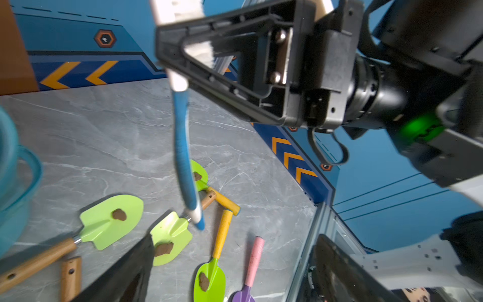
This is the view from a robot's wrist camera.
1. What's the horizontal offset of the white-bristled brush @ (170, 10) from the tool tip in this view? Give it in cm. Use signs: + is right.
-3.4
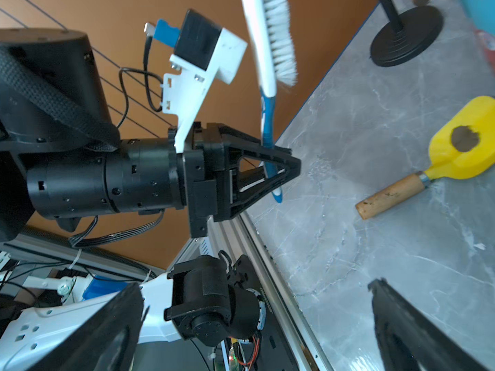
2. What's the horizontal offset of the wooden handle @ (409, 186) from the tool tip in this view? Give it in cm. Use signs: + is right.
18.1
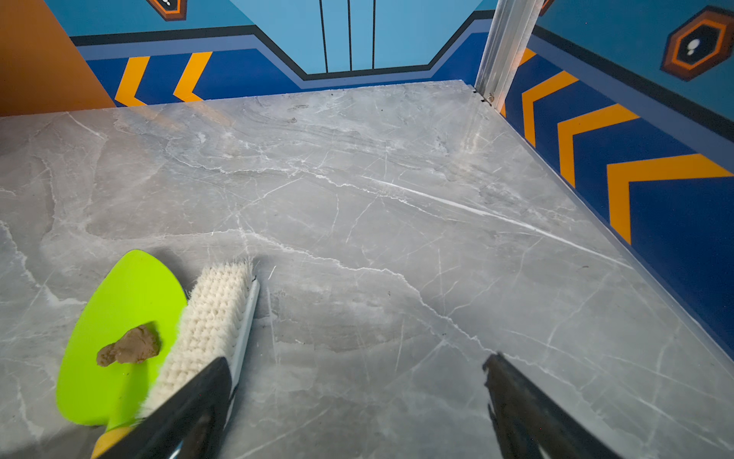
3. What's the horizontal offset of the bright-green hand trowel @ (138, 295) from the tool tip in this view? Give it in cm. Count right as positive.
-15.7
